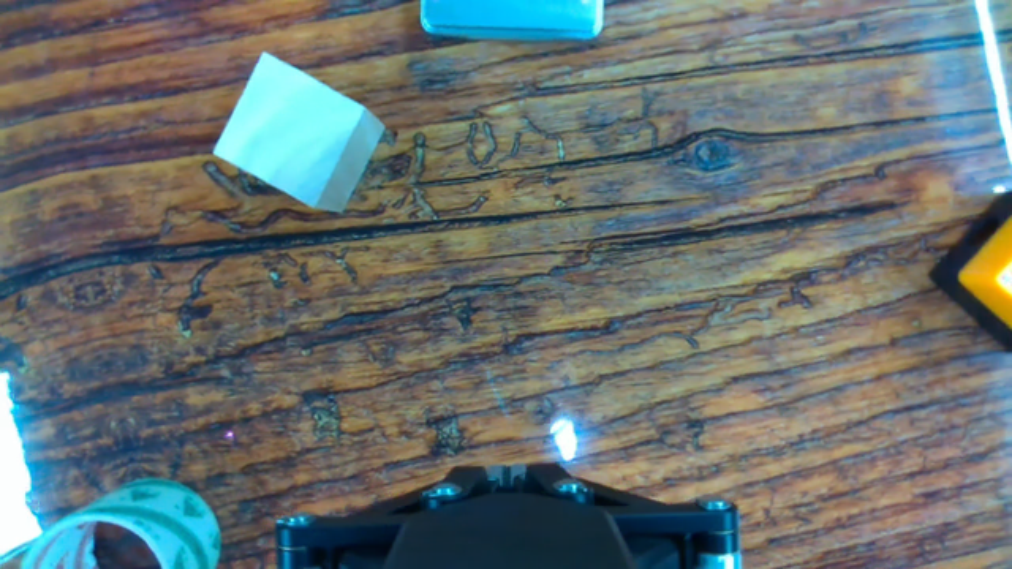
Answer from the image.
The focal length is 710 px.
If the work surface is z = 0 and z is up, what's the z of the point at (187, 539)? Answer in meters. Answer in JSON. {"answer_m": 0.036}
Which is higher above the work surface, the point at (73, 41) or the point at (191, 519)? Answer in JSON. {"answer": "point at (191, 519)"}
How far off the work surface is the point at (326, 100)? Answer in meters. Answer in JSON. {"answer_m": 0.059}
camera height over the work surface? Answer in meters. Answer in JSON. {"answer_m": 0.437}
